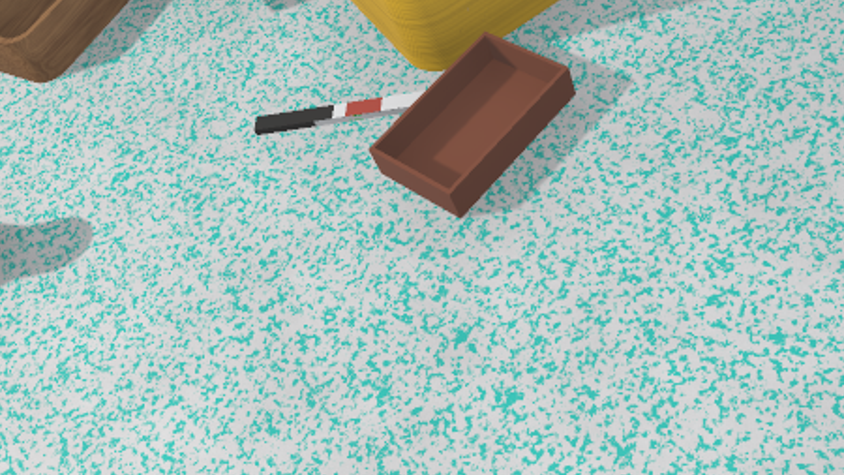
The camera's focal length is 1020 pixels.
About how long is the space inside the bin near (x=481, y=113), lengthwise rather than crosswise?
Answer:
7.2 cm
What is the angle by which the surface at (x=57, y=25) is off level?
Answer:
89 deg
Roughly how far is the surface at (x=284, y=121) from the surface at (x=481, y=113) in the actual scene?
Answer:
9.4 cm
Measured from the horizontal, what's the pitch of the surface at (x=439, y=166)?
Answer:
0 deg
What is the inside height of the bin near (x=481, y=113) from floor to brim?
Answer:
1.4 cm
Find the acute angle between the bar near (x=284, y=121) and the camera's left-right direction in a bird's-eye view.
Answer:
5 deg
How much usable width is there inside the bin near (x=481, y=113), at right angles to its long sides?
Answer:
4.4 cm
